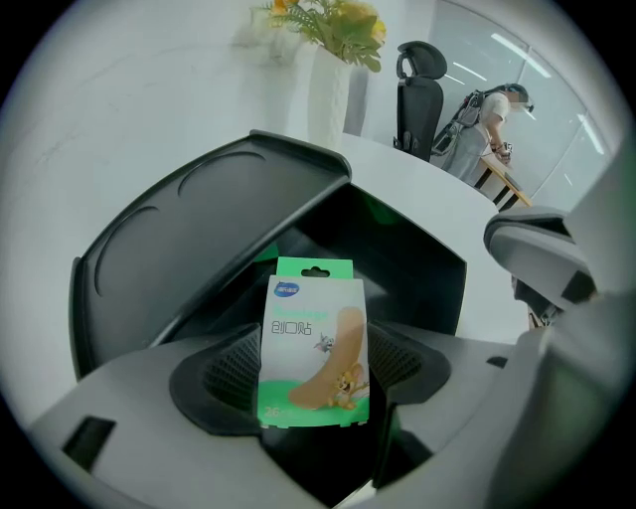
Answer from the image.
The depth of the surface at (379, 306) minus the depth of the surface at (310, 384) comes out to 51 mm.
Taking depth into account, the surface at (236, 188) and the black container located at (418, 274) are 176 mm apart.
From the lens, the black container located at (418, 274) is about 128 mm away.
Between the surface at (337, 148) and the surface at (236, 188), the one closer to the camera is the surface at (236, 188).
